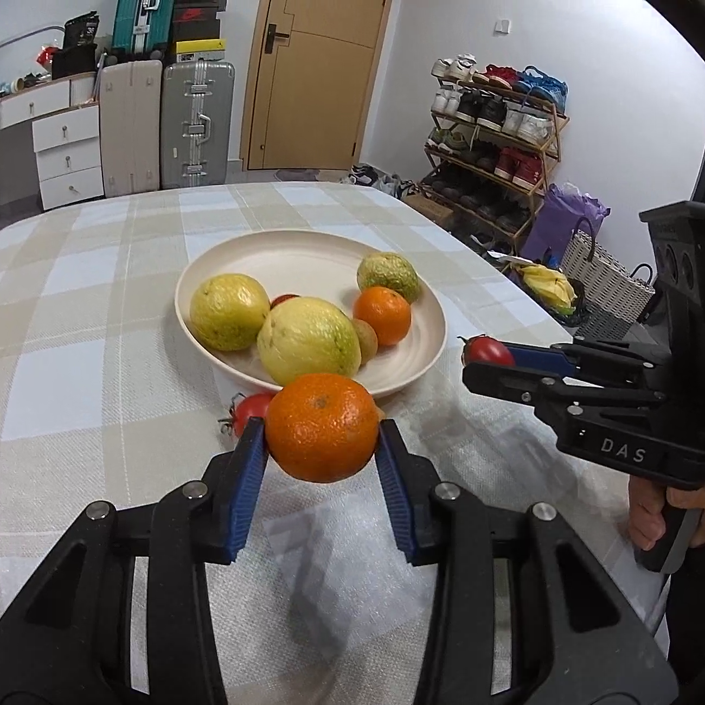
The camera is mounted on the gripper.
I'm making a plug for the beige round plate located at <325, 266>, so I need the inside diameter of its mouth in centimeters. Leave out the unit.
19.0
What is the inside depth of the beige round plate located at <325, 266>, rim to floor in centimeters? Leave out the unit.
2.3
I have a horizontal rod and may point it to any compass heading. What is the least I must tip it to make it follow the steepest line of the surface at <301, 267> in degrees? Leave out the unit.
4
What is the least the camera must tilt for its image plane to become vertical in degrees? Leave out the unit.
42
